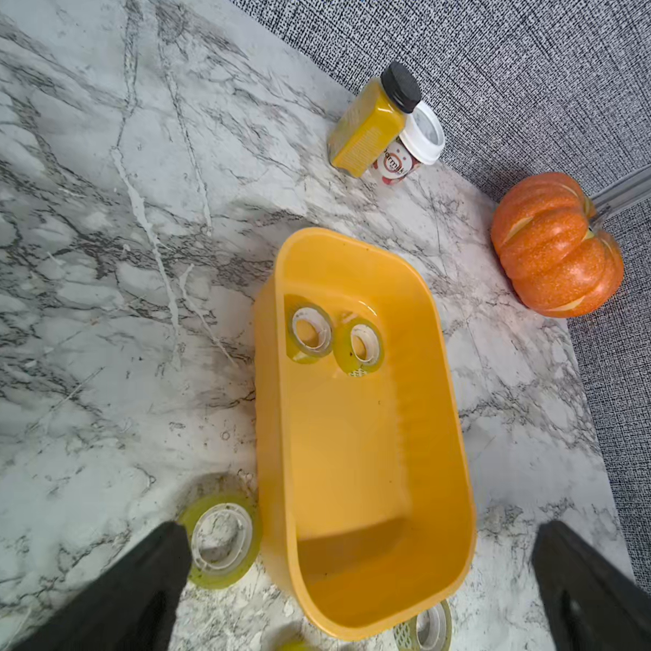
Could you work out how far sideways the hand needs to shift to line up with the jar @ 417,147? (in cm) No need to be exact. Right 7cm.
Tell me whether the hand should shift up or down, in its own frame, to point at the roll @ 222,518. Down.
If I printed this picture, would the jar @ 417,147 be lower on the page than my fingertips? No.
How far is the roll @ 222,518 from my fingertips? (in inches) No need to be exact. Approx. 6in.
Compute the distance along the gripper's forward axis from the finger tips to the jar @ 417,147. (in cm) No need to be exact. Approx. 36cm.
